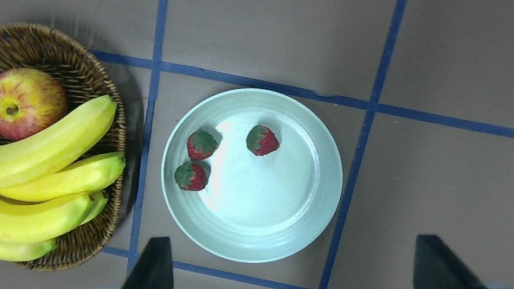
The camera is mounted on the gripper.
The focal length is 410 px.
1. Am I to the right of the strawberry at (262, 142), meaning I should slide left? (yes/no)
Yes.
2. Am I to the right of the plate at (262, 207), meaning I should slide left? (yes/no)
Yes.
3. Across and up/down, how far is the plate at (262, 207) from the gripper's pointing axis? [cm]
Left by 1.9 centimeters, down by 9.1 centimeters.
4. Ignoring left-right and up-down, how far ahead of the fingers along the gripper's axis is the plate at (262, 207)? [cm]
29.2 centimeters.
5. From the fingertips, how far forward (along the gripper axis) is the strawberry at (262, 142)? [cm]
26.5 centimeters.
